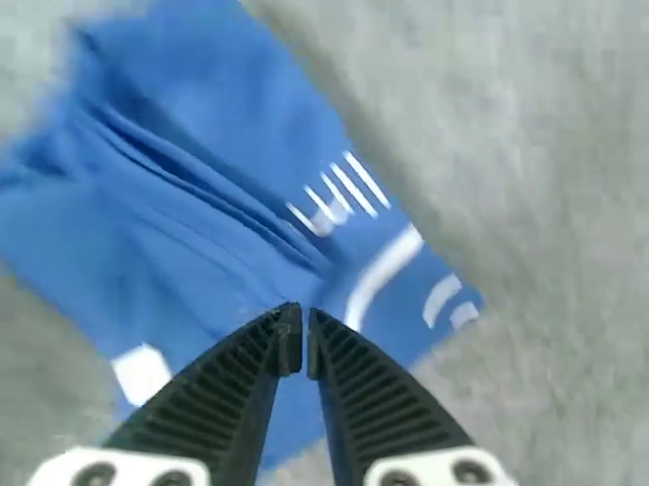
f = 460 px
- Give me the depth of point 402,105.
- Approx. 17.4 centimetres.
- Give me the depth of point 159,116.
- Approx. 16.9 centimetres.
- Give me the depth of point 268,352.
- Approx. 11.1 centimetres.
